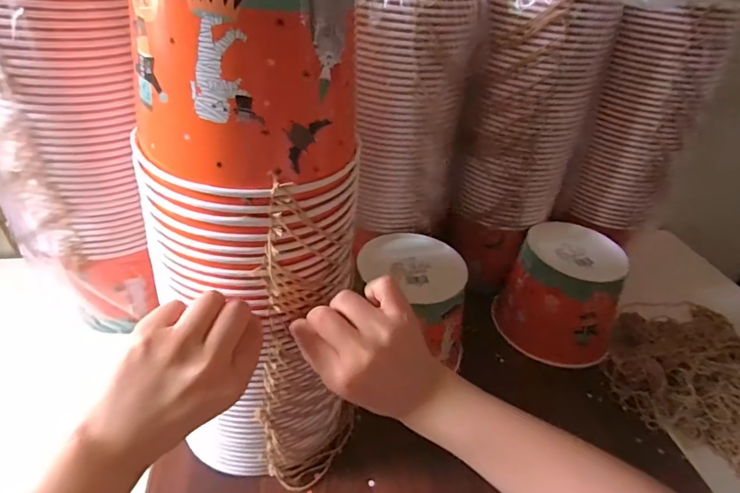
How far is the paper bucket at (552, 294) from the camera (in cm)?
62.5
